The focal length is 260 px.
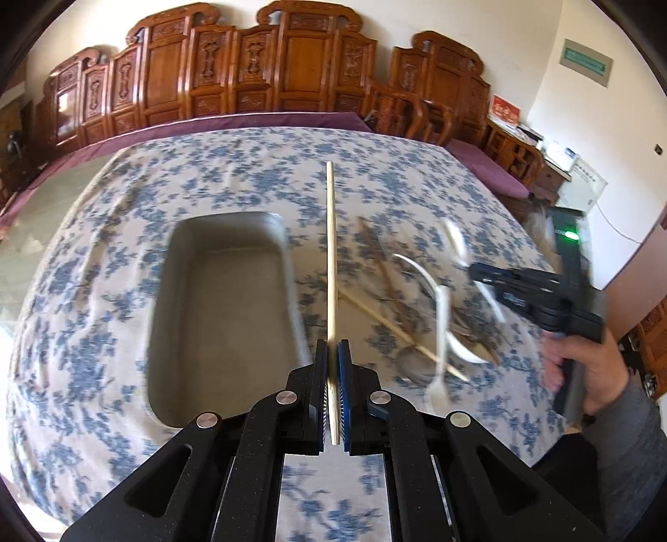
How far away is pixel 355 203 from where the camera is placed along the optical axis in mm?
394

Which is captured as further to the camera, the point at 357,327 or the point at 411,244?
the point at 411,244

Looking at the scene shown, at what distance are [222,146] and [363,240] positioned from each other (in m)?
0.395

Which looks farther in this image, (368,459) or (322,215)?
(322,215)

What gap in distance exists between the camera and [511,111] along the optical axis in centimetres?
113.9

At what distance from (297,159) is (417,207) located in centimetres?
24.9

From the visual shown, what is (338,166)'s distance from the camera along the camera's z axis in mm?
470

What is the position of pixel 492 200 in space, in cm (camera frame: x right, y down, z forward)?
(40.0, -21.0, 53.1)

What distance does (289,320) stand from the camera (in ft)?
0.803

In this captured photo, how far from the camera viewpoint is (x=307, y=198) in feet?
1.249

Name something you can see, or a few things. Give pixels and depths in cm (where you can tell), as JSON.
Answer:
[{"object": "red placard", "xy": [505, 114], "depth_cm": 116.2}, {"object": "tray", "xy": [221, 317], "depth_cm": 23.6}, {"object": "green wall sign", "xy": [588, 61]}, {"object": "tablecloth", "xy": [234, 175], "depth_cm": 39.7}]

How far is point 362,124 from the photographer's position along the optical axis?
1012 millimetres

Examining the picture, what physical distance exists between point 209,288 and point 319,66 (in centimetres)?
125.7

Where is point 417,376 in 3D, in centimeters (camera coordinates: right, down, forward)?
(8.4, 9.2, 23.3)

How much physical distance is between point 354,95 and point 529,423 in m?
1.417

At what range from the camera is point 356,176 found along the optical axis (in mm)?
454

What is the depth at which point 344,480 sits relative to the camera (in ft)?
0.540

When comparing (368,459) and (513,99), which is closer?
(368,459)
